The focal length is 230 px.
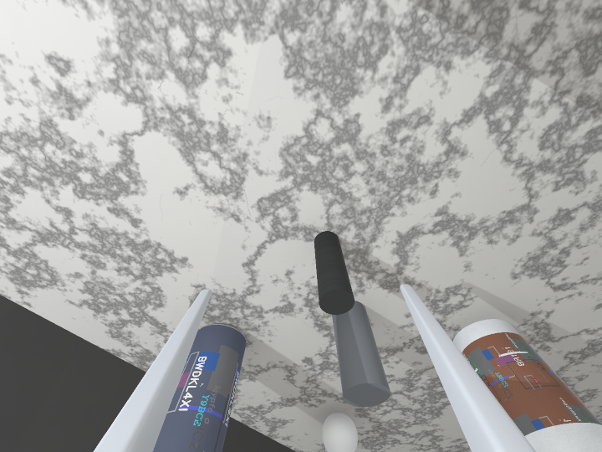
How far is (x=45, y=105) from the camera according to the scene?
13.8 cm

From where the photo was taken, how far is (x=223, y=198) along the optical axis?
16.8cm

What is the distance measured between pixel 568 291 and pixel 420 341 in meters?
0.139

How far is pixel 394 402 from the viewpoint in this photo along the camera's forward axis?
12.39 inches

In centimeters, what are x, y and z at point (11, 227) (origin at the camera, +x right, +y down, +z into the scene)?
(-22.8, 0.1, 18.0)

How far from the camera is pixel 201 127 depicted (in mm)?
144

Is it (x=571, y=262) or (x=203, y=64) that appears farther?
(x=571, y=262)

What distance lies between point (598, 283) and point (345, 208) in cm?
24.6

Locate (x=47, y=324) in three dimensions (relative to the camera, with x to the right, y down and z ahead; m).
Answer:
(-0.436, 0.169, 0.393)

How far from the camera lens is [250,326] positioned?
0.237m

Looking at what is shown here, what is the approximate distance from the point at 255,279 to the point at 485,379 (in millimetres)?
224

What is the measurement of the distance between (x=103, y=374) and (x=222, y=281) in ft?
1.387

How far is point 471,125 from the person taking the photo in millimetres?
143

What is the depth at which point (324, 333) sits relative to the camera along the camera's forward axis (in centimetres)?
24.3

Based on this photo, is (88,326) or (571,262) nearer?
(571,262)

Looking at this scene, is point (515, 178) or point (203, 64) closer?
point (203, 64)

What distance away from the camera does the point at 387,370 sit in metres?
0.277
